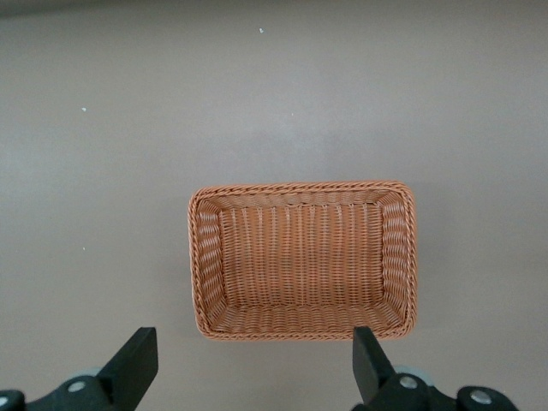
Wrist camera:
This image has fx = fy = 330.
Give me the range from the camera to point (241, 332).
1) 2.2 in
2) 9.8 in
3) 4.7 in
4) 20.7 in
4
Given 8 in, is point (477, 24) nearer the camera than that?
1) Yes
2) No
2
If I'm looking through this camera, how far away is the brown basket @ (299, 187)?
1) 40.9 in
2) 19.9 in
2
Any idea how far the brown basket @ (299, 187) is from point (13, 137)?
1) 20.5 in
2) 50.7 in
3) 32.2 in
1
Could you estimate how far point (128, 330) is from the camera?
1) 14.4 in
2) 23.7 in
2
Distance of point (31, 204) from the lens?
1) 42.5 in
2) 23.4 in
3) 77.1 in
2
